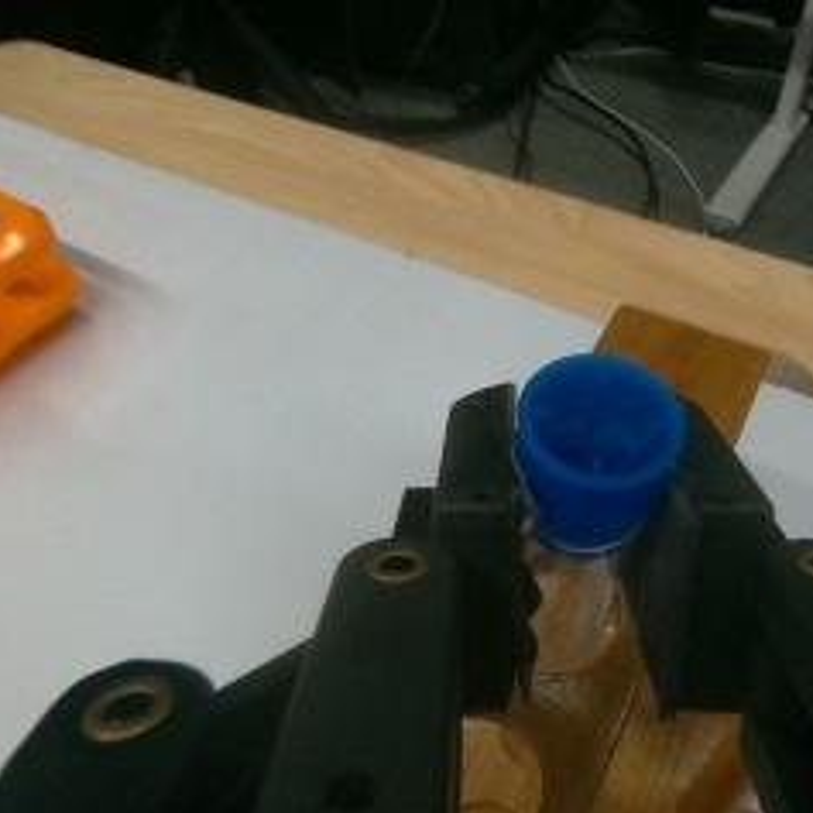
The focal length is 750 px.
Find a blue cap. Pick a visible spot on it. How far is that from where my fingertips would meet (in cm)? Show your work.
Where the fingertips would meet: pixel (555, 454), depth ≈ 11.2 cm
Blue cap: pixel (602, 416), depth ≈ 8.6 cm
Ahead = object depth - fingertip depth = 8.6 - 11.2 = -2.6 cm
Right of the fingertips ≈ 0.3 cm
Down from the fingertips ≈ -0.6 cm
Distance = √(ahead² + right² + down²) = √((-2.6)² + 0.3² + (-0.6)²) = 2.7 cm
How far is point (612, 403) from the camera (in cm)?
8.6
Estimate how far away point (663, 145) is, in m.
1.52
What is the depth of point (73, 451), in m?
0.25
